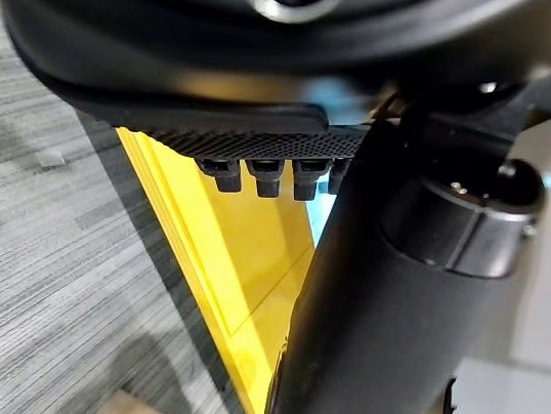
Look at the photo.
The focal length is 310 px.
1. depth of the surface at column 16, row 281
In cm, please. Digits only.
55.5
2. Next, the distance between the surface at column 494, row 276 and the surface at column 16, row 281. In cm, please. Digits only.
70.8
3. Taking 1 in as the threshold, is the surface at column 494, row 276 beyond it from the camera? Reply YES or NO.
YES.
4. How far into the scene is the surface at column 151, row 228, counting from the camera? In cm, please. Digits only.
75.2
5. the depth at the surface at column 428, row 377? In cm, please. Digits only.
7.6
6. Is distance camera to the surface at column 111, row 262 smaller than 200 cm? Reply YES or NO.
YES.
